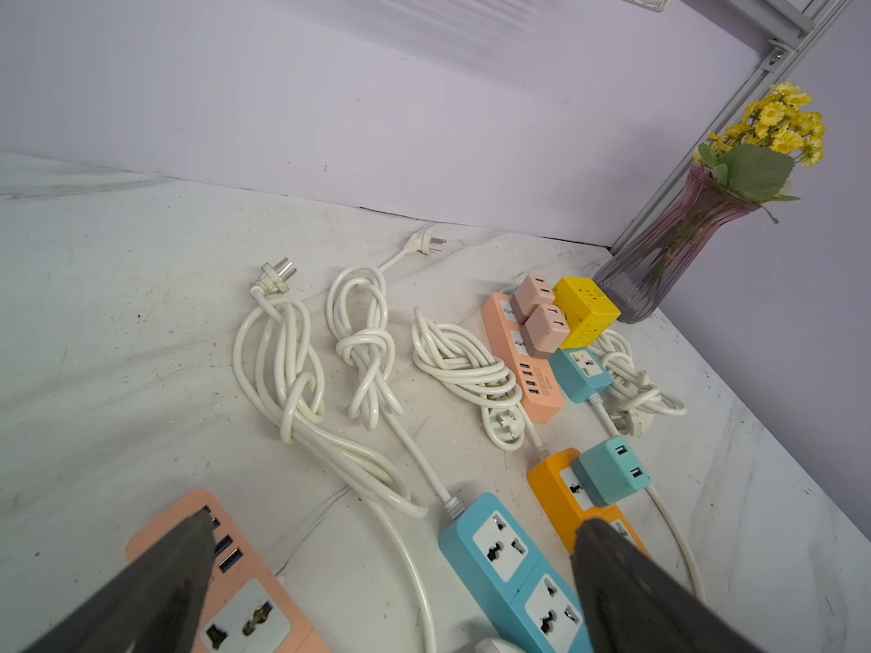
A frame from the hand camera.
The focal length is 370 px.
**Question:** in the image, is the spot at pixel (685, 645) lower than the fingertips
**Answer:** Yes.

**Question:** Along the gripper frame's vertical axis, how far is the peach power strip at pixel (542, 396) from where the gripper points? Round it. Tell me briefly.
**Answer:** It's 15 cm down in the gripper's frame.

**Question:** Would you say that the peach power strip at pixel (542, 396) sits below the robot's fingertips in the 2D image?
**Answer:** No.

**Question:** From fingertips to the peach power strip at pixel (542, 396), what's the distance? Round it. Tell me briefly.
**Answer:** Something like 33 cm.

